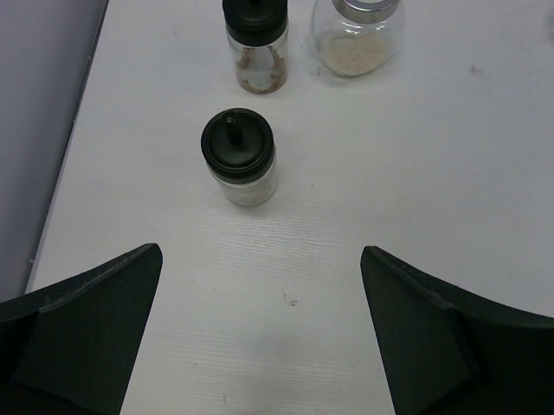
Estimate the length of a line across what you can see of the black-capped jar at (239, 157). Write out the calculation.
True size ≈ 5.7 cm
Edges: (207, 163), (275, 152)
Size in the image = sqrt((275 - 207)^2 + (163 - 152)^2) = 69 px
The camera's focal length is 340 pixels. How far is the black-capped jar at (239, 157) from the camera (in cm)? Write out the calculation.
Depth = focal length * true size / size in the image = 340 * 5.7 / 69 = 28.1 cm
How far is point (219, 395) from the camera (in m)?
0.338
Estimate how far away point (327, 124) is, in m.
0.398
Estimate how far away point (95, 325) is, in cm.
9.6
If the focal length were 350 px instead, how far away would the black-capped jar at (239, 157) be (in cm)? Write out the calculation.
Depth = focal length * true size / size in the image = 350 * 5.7 / 69 = 28.9 cm
